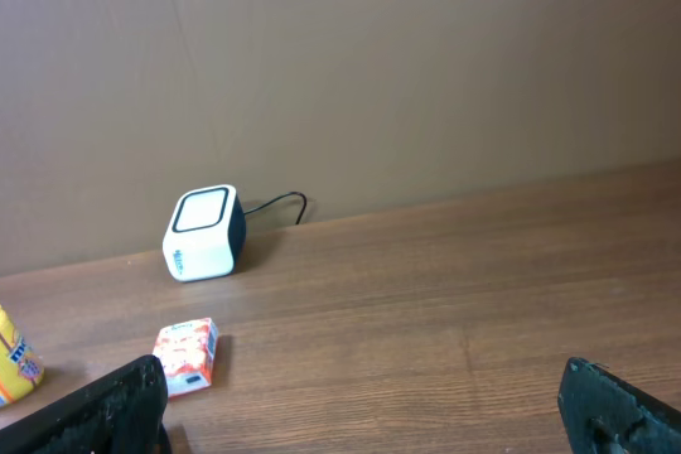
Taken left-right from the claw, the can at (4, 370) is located 335 mm left.
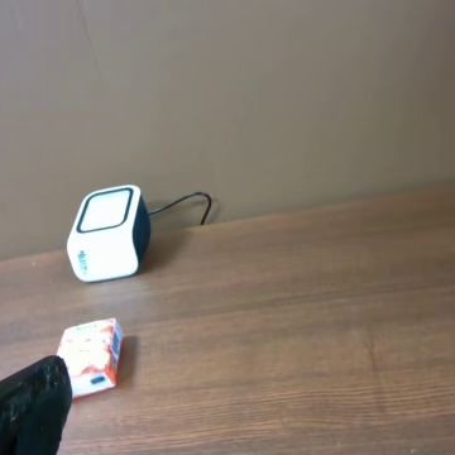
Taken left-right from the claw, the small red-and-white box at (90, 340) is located 167 mm left.
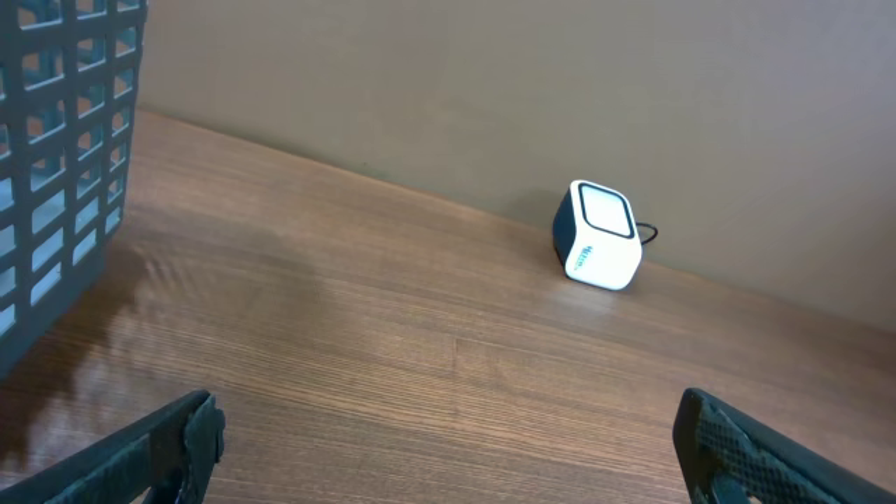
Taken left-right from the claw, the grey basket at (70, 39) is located 171 mm left.
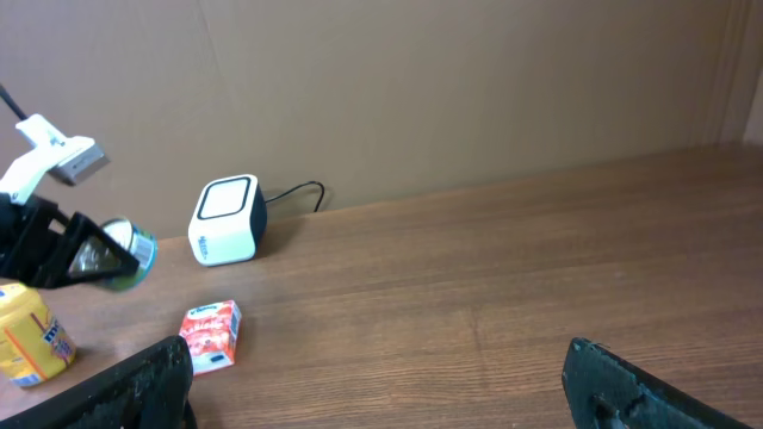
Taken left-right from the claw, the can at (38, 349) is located 335 mm left.
